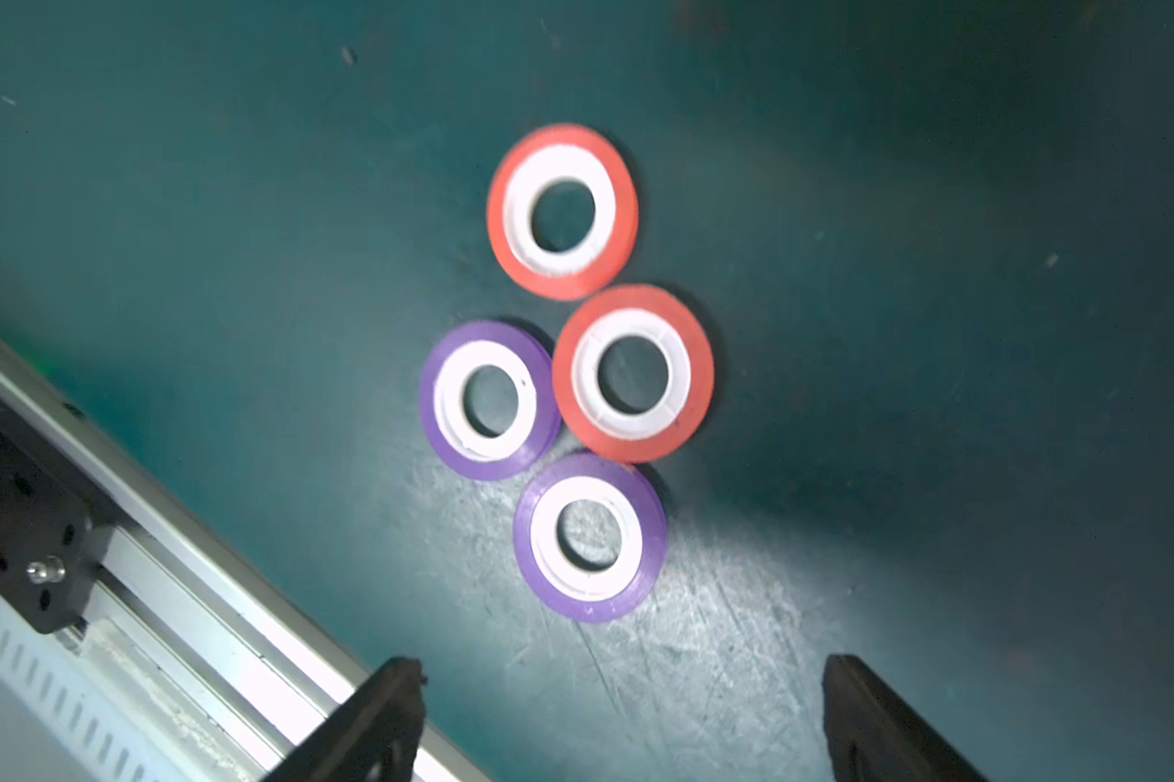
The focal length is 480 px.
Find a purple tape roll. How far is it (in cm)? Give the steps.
Position in the image: (584, 596)
Opposite edges: (562, 614), (616, 463)
Size in the image = sqrt((616 - 562)**2 + (614 - 463)**2) = 160 px
Physical size ~ 5.3 cm
Distance from the camera = focal length * physical size / size in the image = 480 * 5.3 / 160 = 15.9 cm
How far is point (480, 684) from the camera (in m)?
0.19
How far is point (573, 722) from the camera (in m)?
0.18
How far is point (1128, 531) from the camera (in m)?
0.14
